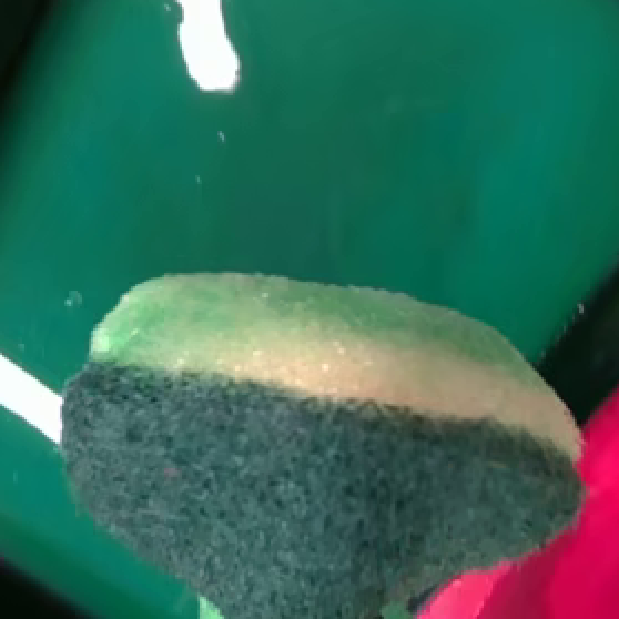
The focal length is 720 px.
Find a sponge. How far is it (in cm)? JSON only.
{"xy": [322, 444], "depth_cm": 6.5}
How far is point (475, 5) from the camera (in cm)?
18.5
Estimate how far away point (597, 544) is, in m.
0.225
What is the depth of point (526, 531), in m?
0.073
